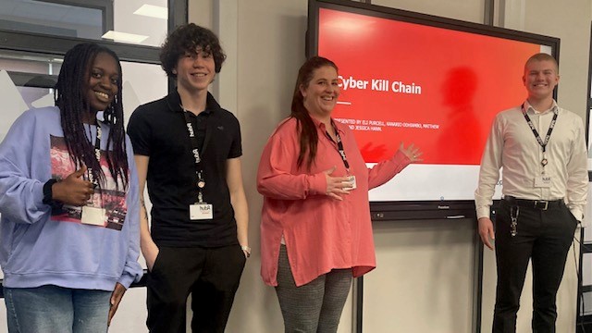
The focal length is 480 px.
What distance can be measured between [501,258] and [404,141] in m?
0.82

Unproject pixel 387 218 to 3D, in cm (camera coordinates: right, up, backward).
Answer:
(51, -29, -267)

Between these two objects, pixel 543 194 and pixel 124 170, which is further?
pixel 543 194

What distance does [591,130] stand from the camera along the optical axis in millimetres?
3520

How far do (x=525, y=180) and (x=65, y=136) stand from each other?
87.2 inches

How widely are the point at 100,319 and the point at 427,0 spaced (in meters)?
2.52

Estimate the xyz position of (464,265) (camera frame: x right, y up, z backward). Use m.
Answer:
(1.09, -0.64, -3.06)

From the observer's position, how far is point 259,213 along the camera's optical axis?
244cm

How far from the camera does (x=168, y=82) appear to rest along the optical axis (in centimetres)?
232

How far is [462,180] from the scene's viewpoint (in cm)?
293

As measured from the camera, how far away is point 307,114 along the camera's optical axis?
2.08 m

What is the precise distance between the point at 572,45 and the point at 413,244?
187 cm

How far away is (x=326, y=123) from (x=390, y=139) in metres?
0.71

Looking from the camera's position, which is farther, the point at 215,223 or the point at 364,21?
the point at 364,21

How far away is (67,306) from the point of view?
130cm

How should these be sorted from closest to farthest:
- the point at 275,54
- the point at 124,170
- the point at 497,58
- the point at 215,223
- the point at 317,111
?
the point at 124,170 → the point at 215,223 → the point at 317,111 → the point at 275,54 → the point at 497,58

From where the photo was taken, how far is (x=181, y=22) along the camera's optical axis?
2.30m

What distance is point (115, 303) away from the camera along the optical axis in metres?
1.44

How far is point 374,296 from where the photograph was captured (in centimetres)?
277

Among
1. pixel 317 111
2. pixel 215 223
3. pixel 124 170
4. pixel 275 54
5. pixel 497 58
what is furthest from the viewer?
pixel 497 58

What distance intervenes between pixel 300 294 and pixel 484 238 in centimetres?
118

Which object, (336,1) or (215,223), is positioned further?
(336,1)

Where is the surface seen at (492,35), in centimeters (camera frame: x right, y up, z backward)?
(123, 82, -296)
